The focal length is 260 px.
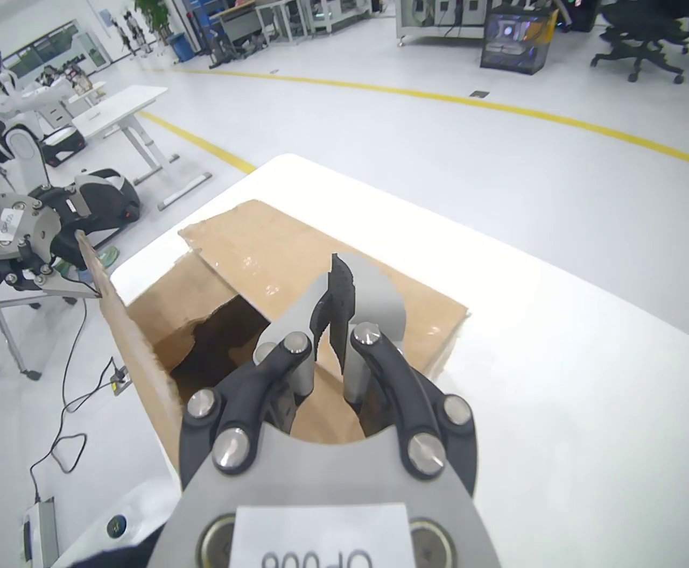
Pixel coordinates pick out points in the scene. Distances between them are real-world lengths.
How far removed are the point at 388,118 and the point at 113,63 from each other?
22.455 feet

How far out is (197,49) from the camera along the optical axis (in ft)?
14.26

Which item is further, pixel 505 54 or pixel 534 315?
pixel 505 54

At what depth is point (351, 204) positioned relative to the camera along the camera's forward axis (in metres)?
0.56

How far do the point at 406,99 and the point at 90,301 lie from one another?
2.64m

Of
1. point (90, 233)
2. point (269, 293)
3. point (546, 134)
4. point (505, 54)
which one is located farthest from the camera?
point (505, 54)

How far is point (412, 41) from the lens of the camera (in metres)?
2.80

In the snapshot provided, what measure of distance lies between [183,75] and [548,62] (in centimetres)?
520.8

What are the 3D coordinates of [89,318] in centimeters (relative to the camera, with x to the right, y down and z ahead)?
(-139.0, 23.4, 140.0)

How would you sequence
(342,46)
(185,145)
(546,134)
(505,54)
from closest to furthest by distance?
(546,134) → (505,54) → (185,145) → (342,46)

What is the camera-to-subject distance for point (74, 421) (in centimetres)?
105.4

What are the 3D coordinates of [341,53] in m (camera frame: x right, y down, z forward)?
(0.071, -2.744, 3.033)

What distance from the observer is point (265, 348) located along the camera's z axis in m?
0.09

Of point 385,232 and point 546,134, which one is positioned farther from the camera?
point 546,134

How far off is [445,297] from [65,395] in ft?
5.72

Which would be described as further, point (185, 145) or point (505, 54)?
point (185, 145)

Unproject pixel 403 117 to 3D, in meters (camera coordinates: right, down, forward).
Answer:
(0.510, -1.195, 1.890)

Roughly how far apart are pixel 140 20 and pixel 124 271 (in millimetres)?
7317

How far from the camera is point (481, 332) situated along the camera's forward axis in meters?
0.35

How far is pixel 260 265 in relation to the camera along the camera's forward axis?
28.5cm

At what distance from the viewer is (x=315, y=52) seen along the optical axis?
10.690 feet

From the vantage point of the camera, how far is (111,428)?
1004 millimetres

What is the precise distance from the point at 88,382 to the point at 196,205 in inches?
48.09
